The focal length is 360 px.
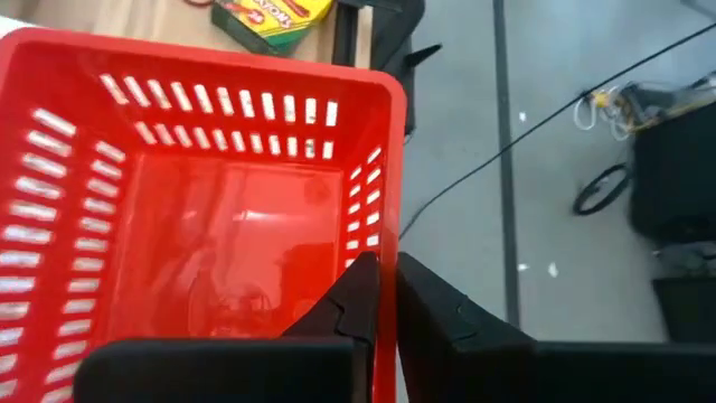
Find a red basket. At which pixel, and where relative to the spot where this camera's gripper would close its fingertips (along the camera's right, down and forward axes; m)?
(213, 202), offset (-0.078, -0.020, 0.064)

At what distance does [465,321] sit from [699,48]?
3.739m

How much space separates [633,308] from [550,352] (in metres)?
2.127

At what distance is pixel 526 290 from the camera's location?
4.763 ft

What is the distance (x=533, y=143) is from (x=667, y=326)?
3.542 ft

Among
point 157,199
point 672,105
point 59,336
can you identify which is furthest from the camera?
point 672,105

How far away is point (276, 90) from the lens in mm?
121

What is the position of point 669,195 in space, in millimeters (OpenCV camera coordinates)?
(1499, -48, 1703)

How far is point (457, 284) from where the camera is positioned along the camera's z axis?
1334 millimetres

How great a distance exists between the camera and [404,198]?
135.3 centimetres

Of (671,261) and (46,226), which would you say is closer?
(46,226)

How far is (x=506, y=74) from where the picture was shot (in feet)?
5.804

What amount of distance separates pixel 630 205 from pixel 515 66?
3.070 ft

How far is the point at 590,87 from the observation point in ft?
6.587

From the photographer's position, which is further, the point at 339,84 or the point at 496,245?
the point at 496,245

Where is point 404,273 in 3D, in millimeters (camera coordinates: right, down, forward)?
(12, 17, 89)

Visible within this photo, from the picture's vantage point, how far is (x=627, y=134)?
203.2cm

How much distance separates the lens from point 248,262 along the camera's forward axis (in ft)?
0.557
